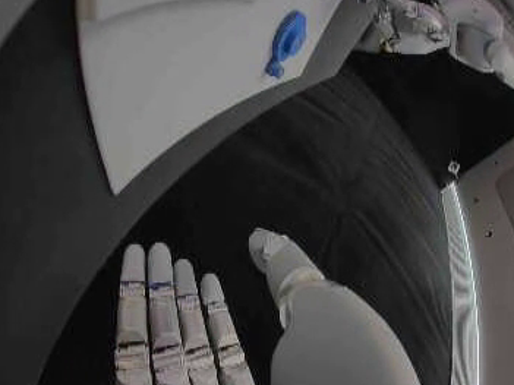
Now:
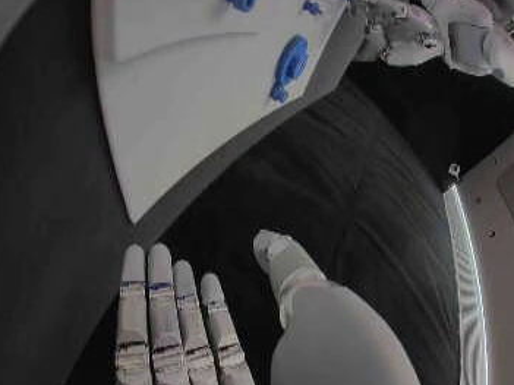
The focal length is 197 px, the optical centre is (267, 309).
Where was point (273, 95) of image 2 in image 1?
[268, 71]
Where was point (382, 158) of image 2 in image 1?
[381, 150]
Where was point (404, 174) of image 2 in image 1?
[403, 168]
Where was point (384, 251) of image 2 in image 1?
[379, 242]
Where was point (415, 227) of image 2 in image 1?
[411, 221]
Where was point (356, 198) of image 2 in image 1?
[353, 187]
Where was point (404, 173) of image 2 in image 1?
[403, 167]
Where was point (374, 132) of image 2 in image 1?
[373, 123]
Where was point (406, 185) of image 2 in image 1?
[404, 178]
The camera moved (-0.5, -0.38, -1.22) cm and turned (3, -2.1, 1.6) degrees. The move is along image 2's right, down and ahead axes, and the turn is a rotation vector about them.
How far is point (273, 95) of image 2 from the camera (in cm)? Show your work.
In image 1: (268, 71)
Lens distortion: too large to triangulate
Depth by eye ≈ 21.0 cm
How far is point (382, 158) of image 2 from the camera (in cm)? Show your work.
In image 1: (381, 150)
Lens distortion: too large to triangulate
Depth by eye ≈ 127.5 cm
